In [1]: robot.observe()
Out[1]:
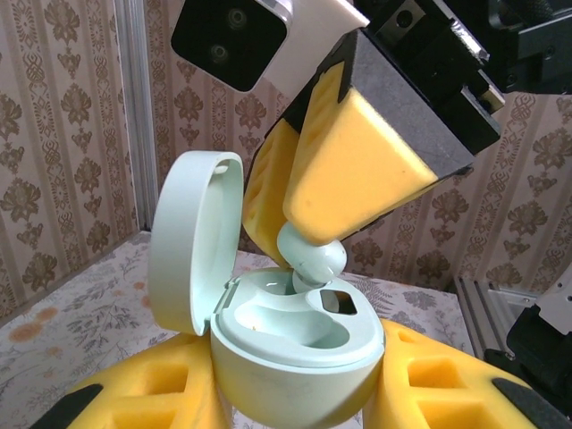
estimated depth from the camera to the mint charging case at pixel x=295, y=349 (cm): 7
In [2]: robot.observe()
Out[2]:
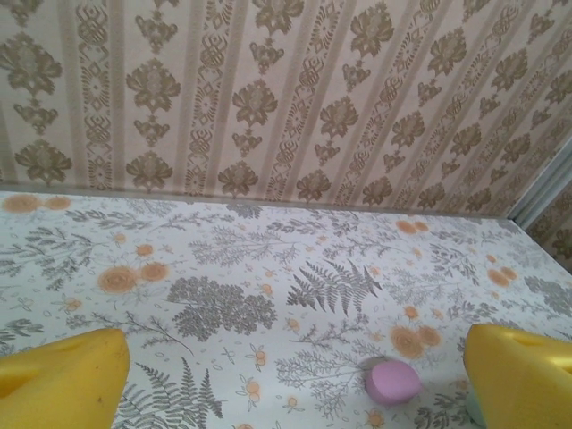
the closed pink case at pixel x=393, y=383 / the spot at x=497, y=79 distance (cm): 54
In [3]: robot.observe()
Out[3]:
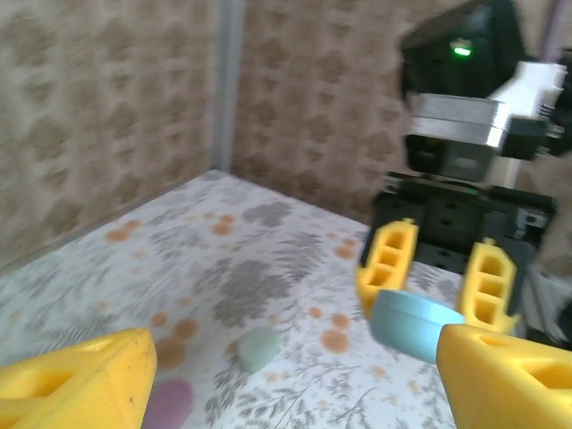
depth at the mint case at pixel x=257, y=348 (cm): 43
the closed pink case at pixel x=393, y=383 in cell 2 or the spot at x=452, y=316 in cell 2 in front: closed pink case at pixel x=393, y=383 in cell 2
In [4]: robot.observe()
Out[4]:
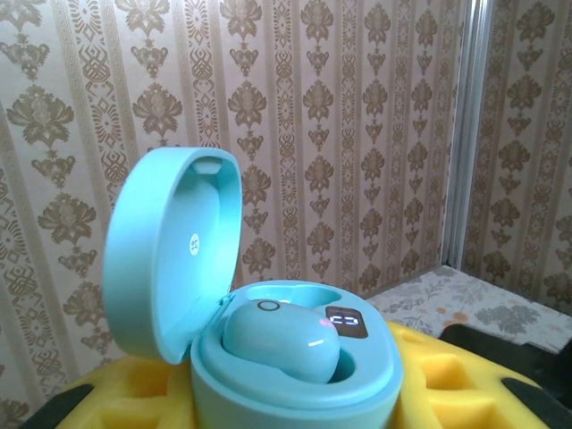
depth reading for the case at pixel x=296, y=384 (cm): 5
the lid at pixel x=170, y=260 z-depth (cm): 7
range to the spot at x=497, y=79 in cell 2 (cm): 60
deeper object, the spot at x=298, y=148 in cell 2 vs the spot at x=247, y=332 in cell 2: spot at x=298, y=148 in cell 2
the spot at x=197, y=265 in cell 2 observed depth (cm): 46
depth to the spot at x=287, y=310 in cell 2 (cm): 44
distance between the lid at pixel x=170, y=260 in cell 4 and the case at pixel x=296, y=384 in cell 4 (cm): 3
